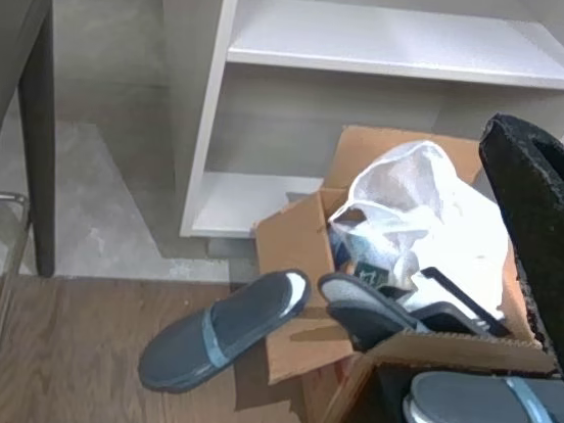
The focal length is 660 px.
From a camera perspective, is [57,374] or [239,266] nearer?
[57,374]

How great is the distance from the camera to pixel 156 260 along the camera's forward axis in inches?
46.62

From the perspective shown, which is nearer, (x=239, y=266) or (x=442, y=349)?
(x=442, y=349)

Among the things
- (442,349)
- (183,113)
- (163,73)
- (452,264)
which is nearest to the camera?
(442,349)

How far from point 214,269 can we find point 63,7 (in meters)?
0.99

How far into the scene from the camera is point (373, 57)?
93.3 centimetres

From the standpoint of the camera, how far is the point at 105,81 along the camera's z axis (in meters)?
1.54

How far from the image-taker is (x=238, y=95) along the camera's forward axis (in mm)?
1346

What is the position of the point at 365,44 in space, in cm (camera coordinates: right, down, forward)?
(11.7, -24.0, 95.8)

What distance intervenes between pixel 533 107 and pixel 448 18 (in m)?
0.21

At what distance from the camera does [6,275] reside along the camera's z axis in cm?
107.0

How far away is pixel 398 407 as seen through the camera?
0.80m

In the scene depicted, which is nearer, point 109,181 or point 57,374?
point 57,374

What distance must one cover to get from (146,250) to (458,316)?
0.57m

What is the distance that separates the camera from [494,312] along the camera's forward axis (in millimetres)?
983

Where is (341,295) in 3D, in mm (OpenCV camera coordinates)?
(69, 100, 834)

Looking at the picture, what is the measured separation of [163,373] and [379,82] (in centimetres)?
73.6

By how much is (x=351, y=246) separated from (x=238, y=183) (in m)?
0.31

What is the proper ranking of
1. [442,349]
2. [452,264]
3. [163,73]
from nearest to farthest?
1. [442,349]
2. [452,264]
3. [163,73]

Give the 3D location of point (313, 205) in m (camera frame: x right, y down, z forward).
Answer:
(0.045, -0.010, 1.048)

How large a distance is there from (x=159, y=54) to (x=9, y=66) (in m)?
1.16

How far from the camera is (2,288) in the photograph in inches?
41.59

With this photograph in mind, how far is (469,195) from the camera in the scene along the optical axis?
930 mm
